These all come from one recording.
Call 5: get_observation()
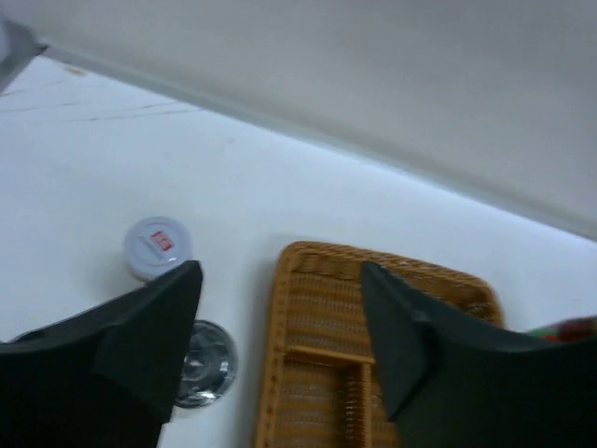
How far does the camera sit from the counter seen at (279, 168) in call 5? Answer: 0.545 metres from the camera.
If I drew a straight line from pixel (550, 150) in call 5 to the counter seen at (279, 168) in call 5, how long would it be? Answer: Roughly 0.419 metres.
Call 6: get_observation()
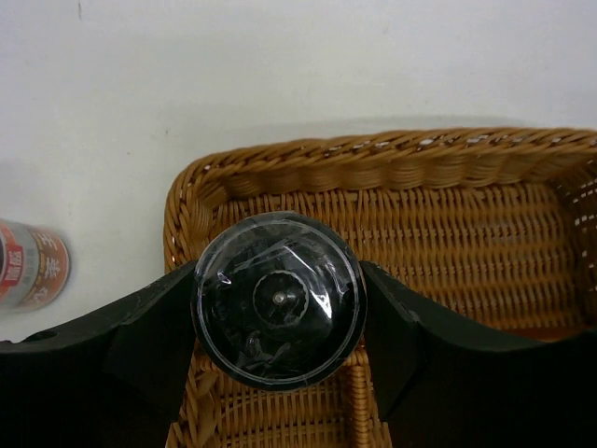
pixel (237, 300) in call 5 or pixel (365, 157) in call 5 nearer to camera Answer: It's pixel (237, 300) in call 5.
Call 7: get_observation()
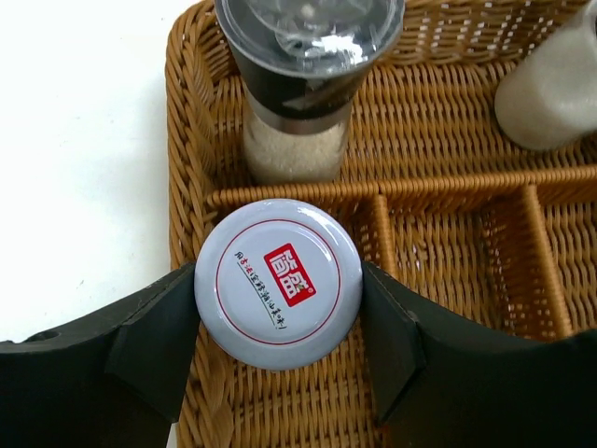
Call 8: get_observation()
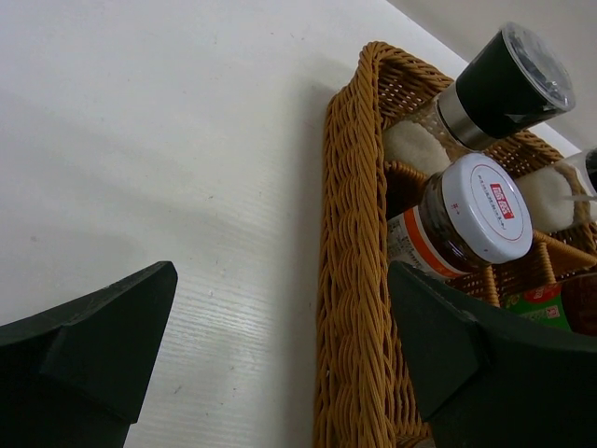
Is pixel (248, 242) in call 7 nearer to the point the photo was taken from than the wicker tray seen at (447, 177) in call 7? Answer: Yes.
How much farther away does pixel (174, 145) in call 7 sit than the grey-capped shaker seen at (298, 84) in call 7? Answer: It's 0.067 metres deeper.
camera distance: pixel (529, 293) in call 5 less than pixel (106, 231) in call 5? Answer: No.
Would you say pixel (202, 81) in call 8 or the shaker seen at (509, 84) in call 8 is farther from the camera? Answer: It would be pixel (202, 81) in call 8.
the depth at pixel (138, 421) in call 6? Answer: That's 0.088 metres.
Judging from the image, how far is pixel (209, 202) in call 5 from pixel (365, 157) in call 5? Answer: About 0.277 metres, straight-line.
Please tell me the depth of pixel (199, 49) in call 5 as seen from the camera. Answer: It's about 0.520 metres away.
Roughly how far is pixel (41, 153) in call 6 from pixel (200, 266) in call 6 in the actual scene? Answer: Best guess: 0.235 metres.
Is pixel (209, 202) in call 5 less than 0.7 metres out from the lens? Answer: Yes.
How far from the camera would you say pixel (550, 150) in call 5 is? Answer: It's roughly 0.554 metres from the lens.
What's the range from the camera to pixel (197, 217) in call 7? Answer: About 0.180 metres.
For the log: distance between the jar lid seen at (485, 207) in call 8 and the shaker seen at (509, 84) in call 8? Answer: Looks like 0.072 metres.
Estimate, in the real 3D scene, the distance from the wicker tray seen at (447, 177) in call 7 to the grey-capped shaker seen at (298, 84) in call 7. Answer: 0.108 metres
